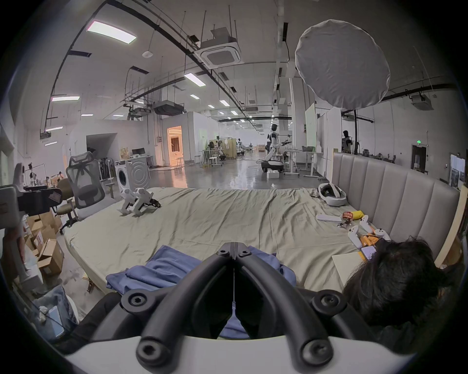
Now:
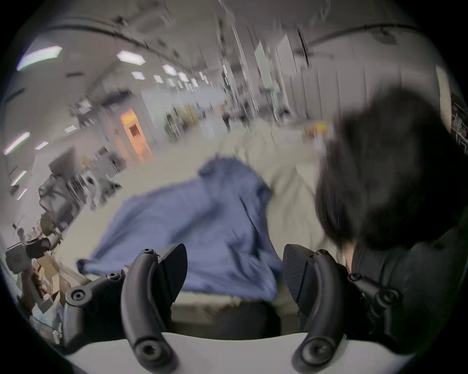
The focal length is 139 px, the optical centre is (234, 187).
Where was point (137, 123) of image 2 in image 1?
[180, 139]
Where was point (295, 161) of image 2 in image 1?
[332, 249]
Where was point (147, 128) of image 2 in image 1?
[188, 148]
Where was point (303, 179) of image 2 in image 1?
[335, 268]
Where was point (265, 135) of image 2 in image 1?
[308, 210]
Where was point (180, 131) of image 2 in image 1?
[217, 162]
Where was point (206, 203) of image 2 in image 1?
hidden
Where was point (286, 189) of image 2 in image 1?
[321, 275]
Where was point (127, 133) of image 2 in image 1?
[168, 145]
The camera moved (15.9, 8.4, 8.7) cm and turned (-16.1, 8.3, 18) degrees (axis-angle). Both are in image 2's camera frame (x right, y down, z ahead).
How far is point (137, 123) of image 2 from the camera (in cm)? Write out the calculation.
In image 1: (180, 139)
Lens distortion: too large to triangulate
Estimated depth ≈ 560.9 cm
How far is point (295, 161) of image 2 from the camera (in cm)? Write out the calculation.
In image 1: (332, 249)
Lens distortion: too large to triangulate
Estimated depth ≈ 45.0 cm
